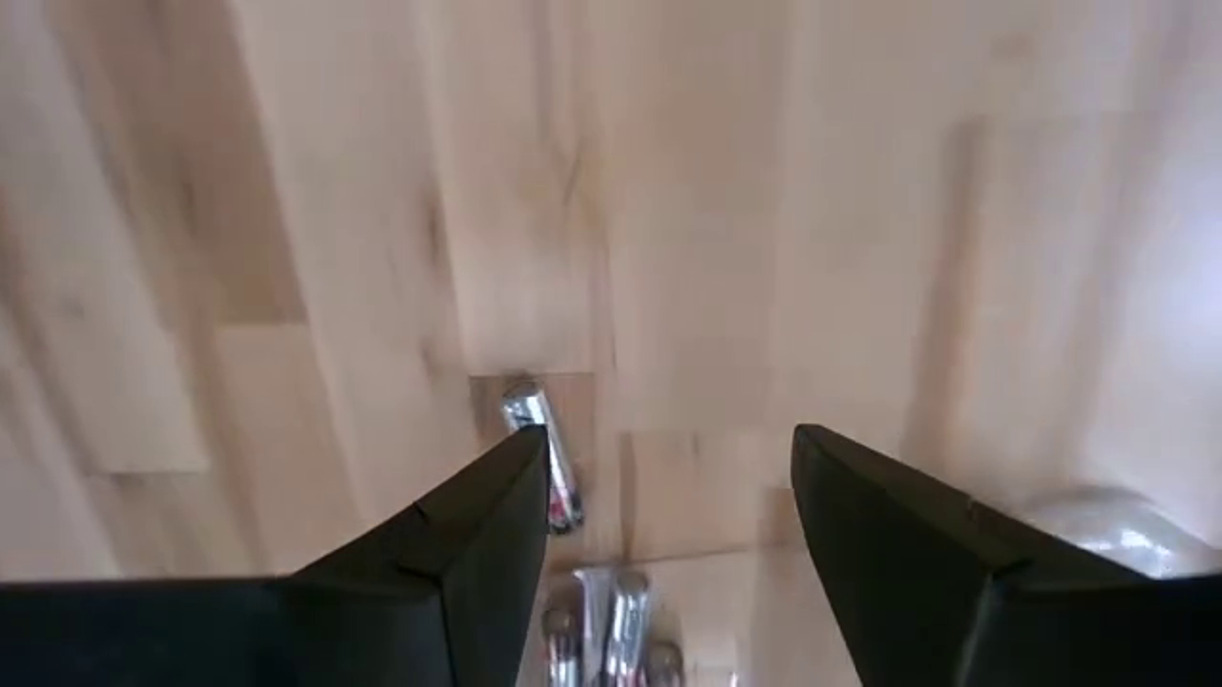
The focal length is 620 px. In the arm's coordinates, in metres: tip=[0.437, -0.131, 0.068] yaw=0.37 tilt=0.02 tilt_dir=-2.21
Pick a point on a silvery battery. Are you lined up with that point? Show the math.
Silvery battery: pixel (524, 401)
Going straight down, the gripper lands at: (665, 319)
Offset right in the picture ≈ -0.041 m
Offset up in the picture ≈ -0.025 m
Picture right, in the arm's axes = (cos(yaw), sin(yaw)) = (cos(0.37), sin(0.37)) = (0.932, 0.362)
Picture up, in the arm's axes = (-sin(yaw), cos(yaw)) = (-0.362, 0.932)
Move = offset right * picture right + offset up * picture up = -0.041 * (0.932, 0.362) + (-0.025) * (-0.362, 0.932) = (-0.029, -0.038) m
Goal = tip + move = (0.437, -0.131) + (-0.029, -0.038) = (0.408, -0.169) m
Distance to move = sqrt((-0.029)^2 + (-0.038)^2) = 0.048 m
Lined up (within 0.02 m)? 0.048 >= 0.02, so no
